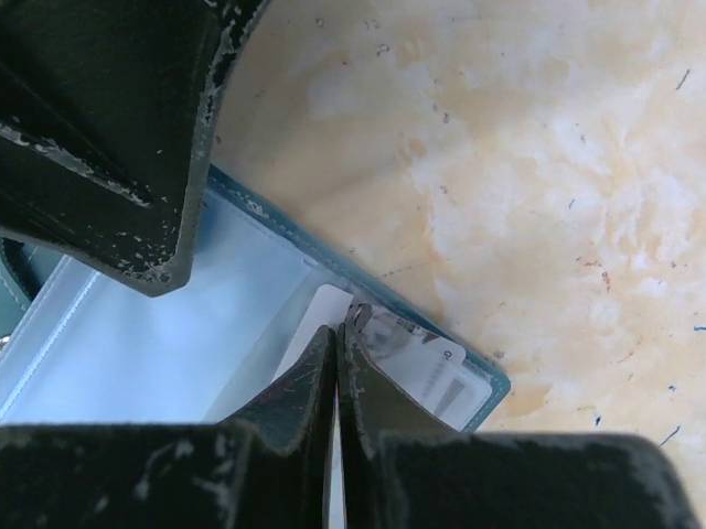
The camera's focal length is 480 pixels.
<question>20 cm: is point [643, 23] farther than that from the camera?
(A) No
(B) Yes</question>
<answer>(A)</answer>
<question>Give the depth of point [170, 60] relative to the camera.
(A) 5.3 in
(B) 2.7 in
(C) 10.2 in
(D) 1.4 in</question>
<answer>(B)</answer>
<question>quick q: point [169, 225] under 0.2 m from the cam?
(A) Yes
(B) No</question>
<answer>(A)</answer>
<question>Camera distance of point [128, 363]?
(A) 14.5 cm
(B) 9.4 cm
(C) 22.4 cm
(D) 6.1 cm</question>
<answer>(A)</answer>
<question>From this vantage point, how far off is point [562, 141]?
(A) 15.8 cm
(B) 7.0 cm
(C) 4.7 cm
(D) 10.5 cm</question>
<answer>(A)</answer>
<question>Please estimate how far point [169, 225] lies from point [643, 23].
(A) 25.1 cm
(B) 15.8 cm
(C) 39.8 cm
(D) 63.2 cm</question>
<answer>(B)</answer>
